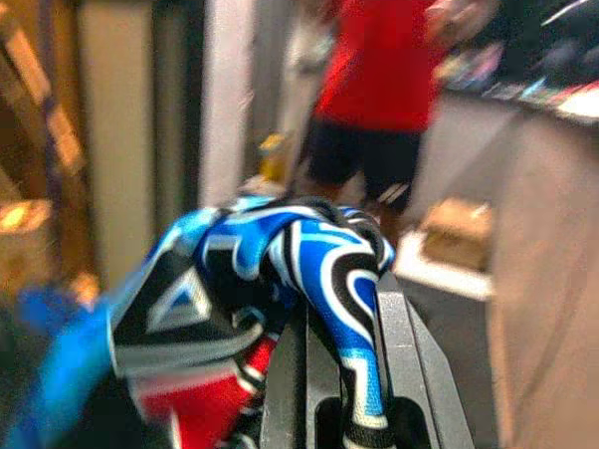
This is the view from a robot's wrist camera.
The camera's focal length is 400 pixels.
camera depth of pixel (209, 377)	103 millimetres
dist pixel (209, 377) to pixel (136, 334)	23 millimetres
depth to pixel (136, 334)	107 millimetres
